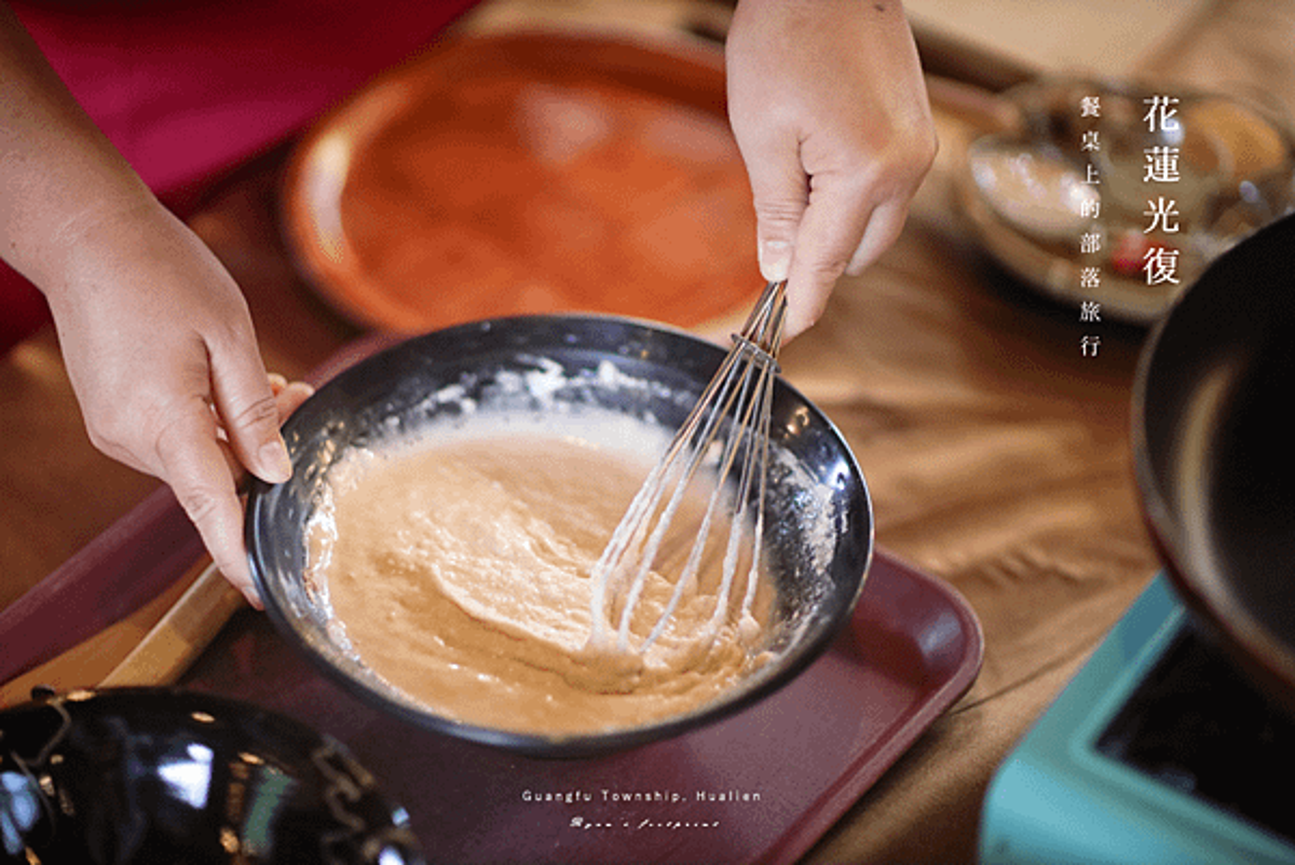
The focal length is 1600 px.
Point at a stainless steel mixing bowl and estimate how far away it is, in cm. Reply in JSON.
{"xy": [562, 385], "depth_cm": 61.7}
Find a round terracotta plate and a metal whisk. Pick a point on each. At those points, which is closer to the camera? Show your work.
Round terracotta plate: pixel (529, 184), depth ≈ 83.1 cm
Metal whisk: pixel (676, 471), depth ≈ 59.7 cm
Compare the depths: 59.7 < 83.1
Closer: metal whisk
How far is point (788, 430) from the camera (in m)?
0.58
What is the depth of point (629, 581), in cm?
55.5
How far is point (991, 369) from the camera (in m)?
0.76
